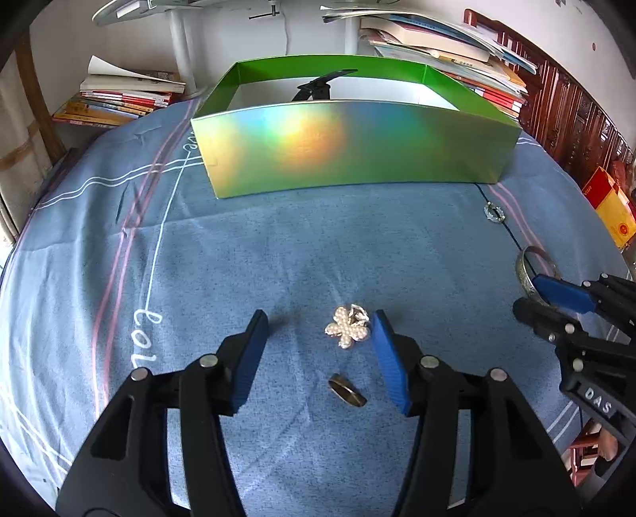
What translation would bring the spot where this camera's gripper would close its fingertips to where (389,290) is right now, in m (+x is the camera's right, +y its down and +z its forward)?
(0.042, -0.013, 0.009)

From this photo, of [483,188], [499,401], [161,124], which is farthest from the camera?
[161,124]

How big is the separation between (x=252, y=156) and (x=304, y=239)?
0.07 m

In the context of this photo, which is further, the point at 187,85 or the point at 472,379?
the point at 187,85

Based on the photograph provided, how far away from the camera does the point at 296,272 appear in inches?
5.76

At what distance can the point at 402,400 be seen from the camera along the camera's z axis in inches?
2.64

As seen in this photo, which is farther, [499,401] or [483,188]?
[483,188]

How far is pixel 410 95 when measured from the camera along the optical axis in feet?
0.96

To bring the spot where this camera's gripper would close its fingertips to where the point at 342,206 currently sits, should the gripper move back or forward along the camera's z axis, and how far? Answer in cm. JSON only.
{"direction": "forward", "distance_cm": 4.7}

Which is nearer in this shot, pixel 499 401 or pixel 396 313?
pixel 499 401

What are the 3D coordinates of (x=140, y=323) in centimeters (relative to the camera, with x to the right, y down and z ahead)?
(-11.3, 4.6, 12.2)

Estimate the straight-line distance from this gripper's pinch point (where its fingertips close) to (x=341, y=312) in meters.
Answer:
0.01

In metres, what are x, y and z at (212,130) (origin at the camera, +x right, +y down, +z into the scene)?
(-0.067, -0.078, 0.131)

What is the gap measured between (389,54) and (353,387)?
0.40m

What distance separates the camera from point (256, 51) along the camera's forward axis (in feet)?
1.30

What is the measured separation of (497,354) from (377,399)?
8.2 cm

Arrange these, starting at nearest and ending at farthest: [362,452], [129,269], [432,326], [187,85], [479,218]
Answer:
[362,452] < [432,326] < [129,269] < [479,218] < [187,85]

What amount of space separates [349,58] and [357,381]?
0.35 m

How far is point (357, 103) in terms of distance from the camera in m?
0.13

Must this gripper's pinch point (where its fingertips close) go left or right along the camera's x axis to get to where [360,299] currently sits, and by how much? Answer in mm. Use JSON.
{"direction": "right", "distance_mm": 24}

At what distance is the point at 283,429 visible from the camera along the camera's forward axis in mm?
94

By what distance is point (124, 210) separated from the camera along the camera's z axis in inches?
7.16

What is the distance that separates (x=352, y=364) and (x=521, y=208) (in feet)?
0.74

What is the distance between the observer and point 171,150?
23.8 cm

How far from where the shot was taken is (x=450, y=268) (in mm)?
148

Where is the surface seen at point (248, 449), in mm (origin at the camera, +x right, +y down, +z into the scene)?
(-34, 96, 86)
